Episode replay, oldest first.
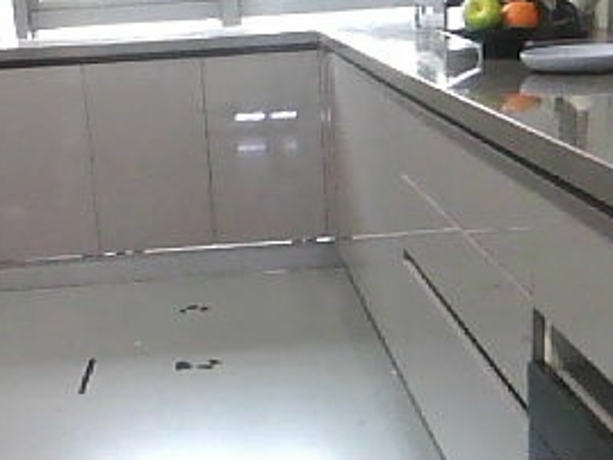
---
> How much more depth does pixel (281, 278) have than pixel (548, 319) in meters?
2.42 m
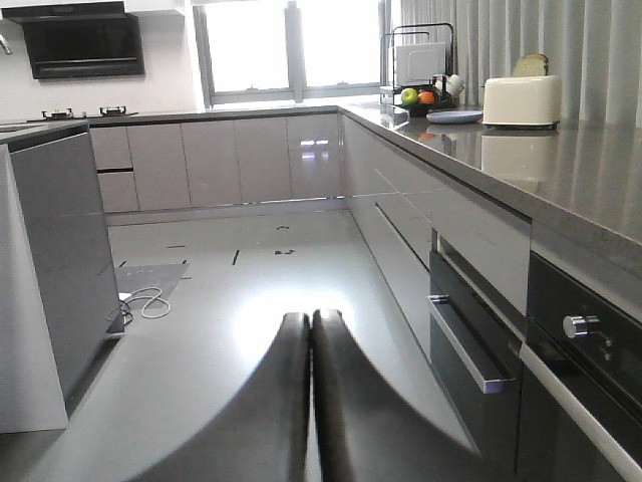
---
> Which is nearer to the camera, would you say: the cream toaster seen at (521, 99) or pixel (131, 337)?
the cream toaster seen at (521, 99)
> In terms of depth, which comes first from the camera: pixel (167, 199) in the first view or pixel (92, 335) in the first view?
pixel (92, 335) in the first view
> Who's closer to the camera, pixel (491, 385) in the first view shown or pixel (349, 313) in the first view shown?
pixel (491, 385) in the first view shown
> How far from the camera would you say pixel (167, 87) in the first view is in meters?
3.77 m
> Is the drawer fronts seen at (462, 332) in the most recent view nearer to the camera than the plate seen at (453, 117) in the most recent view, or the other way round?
the drawer fronts
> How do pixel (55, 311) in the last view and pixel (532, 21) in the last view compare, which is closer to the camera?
pixel (55, 311) in the last view
